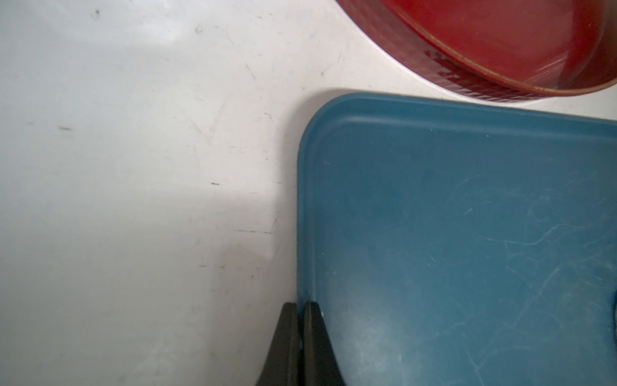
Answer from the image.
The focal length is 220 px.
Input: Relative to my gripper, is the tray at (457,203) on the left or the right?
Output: right
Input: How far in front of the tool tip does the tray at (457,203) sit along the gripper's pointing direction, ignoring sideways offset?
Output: 1.6 in
